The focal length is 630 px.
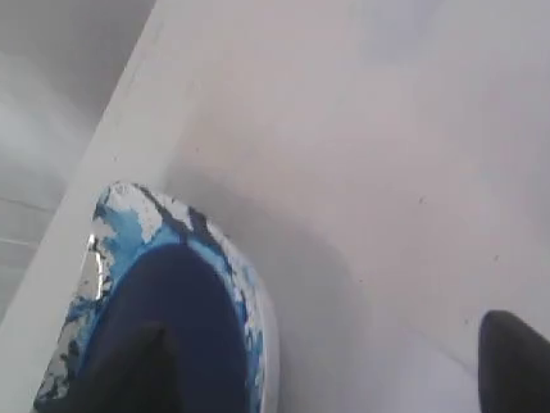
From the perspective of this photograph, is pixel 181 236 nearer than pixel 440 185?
No

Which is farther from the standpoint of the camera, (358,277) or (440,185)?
(358,277)

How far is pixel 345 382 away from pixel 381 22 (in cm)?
13.4

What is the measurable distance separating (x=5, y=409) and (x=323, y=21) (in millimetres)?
424

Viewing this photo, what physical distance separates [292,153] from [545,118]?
0.122m

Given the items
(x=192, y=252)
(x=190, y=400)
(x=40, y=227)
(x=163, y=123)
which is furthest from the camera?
(x=40, y=227)

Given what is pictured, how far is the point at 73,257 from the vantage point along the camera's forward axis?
49.1 cm

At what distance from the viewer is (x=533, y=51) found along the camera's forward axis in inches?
6.99

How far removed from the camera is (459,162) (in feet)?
0.629

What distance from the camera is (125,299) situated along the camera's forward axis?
0.371 metres

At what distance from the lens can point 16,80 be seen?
0.577 metres

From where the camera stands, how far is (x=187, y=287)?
0.309m

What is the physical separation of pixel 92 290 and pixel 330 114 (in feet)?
0.694

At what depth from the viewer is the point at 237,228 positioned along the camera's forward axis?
0.973ft

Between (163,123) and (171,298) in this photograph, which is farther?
(163,123)

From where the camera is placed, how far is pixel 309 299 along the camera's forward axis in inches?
9.40

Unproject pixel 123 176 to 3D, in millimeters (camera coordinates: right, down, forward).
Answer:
(-104, -21, 446)

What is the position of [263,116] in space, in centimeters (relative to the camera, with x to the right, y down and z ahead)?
(-0.5, -4.3, 30.1)

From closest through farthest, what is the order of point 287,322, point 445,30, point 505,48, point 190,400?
point 505,48
point 445,30
point 287,322
point 190,400

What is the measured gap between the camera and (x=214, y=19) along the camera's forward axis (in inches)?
14.88

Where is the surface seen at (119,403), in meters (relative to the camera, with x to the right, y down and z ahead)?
(-0.022, 0.028, 0.093)

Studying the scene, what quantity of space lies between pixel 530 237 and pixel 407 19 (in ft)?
0.331

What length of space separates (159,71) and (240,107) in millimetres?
135
